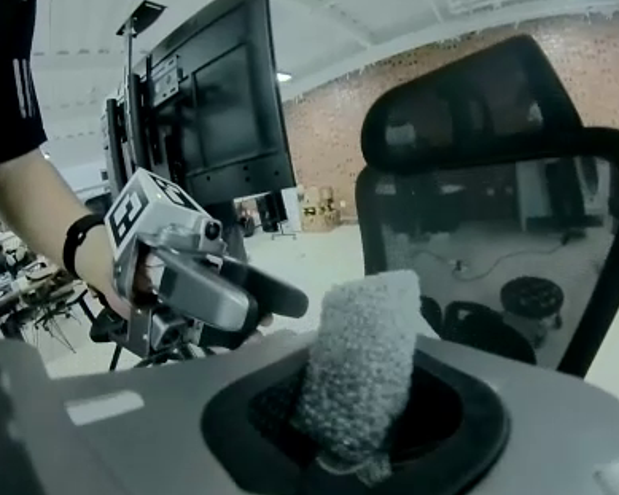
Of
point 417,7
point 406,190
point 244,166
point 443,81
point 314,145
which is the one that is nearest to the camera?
point 443,81

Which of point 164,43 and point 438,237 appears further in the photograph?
point 164,43

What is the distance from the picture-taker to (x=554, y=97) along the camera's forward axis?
0.443 ft

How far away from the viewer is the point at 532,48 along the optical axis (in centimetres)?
13.4

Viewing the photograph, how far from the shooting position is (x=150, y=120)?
71.8 cm

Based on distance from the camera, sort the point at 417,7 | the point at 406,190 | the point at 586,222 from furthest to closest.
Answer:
the point at 417,7 > the point at 406,190 > the point at 586,222

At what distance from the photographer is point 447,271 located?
356mm

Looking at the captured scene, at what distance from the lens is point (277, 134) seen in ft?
2.01

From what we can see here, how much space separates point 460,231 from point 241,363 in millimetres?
362

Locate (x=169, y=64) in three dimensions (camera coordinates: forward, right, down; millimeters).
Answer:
(583, -459, -525)

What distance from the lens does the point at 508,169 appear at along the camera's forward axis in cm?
24.1

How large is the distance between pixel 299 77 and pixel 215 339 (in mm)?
4511

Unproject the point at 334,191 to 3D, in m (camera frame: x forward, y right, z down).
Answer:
(4.095, 0.427, -0.965)

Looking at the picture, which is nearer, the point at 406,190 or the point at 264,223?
the point at 406,190

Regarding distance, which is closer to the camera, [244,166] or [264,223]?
[244,166]

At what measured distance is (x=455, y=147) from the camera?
0.30 metres

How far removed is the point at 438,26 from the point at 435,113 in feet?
10.92

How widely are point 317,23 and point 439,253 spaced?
3.17 m

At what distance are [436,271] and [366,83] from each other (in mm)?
3601

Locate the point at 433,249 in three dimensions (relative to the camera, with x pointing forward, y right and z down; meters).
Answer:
(0.379, 0.212, 0.007)

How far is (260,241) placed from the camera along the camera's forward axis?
14.716ft

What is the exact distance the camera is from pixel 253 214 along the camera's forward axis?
5.16 m

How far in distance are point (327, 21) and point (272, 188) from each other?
2689 mm
